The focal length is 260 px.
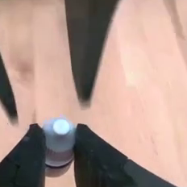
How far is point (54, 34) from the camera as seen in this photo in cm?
46.5

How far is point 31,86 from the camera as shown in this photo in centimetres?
41.4

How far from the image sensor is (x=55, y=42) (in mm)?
457

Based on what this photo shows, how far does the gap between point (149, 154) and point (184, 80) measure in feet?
0.429

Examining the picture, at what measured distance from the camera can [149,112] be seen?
0.405m

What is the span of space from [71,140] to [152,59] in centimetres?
36.8

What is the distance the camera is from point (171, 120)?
401 millimetres

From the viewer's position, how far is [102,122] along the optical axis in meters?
0.394

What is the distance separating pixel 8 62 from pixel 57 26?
0.369ft

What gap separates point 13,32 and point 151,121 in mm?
280

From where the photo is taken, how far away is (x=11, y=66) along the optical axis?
431 millimetres

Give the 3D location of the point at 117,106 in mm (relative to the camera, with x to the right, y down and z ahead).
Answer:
(33, 19, 407)

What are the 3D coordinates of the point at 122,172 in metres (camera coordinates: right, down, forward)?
(0.007, 0.020, 0.070)

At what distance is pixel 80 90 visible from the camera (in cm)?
14.7

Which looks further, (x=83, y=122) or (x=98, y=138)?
(x=83, y=122)

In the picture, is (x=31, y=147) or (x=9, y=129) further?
(x=9, y=129)

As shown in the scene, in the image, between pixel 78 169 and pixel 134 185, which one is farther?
pixel 78 169
